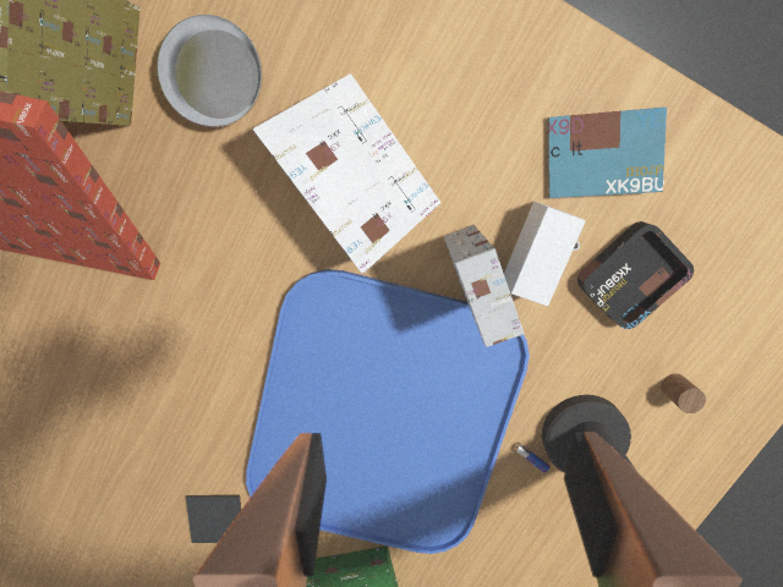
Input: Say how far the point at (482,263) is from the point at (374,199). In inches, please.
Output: about 5 inches
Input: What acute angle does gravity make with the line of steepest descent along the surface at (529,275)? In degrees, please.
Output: about 90 degrees
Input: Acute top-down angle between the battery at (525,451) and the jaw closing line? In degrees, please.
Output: about 40 degrees
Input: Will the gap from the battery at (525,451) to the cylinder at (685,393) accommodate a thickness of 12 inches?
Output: no
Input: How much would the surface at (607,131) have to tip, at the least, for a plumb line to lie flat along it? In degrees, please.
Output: about 79 degrees
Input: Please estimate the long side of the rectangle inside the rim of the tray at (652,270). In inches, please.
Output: about 3 inches
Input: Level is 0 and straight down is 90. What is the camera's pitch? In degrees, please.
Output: about 75 degrees
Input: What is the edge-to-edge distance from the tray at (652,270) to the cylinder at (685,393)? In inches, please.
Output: about 3 inches
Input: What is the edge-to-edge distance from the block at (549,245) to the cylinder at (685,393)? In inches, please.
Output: about 7 inches
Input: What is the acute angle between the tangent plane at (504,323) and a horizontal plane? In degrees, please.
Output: about 0 degrees
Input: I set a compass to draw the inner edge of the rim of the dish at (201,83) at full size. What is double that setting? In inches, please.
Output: about 4 inches
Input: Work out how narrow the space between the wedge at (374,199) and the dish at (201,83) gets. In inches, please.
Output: about 1 inch
